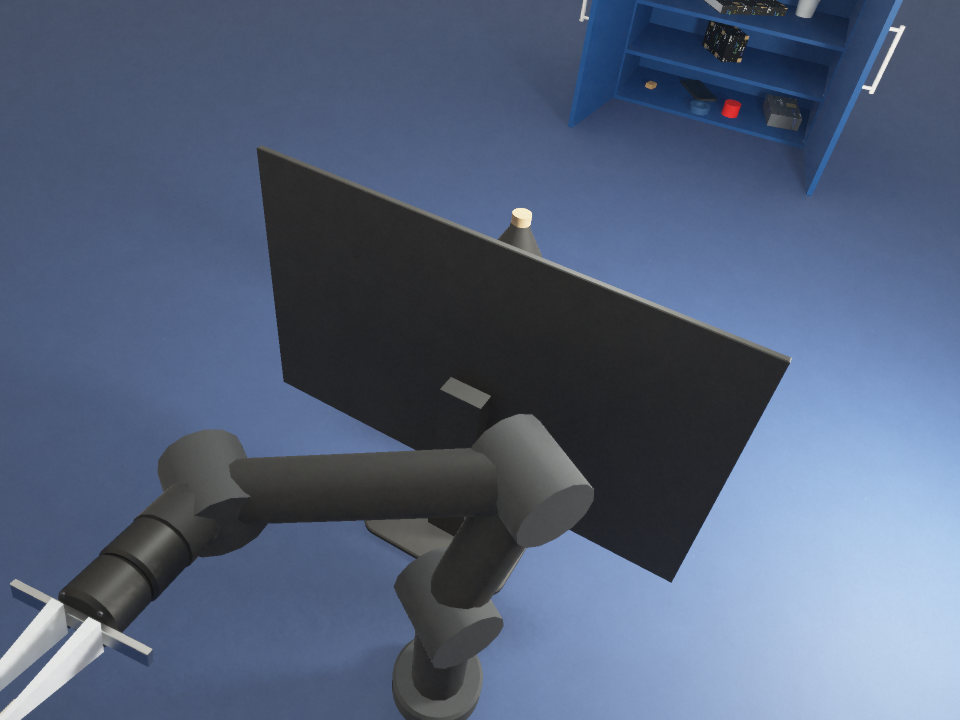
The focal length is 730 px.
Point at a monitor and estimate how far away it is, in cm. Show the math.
Pixel: (504, 352)
Opposite edges: (272, 285), (731, 470)
Apparent size = √((731 - 272)² + (470 - 285)²) = 495 px
Actual size ≈ 59.8 cm
Depth = focal length · actual size / apparent size = 730 · 59.8 / 495 = 88.2 cm
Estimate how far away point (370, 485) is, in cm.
64.4
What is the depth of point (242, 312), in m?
1.336
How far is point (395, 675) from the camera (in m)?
0.850
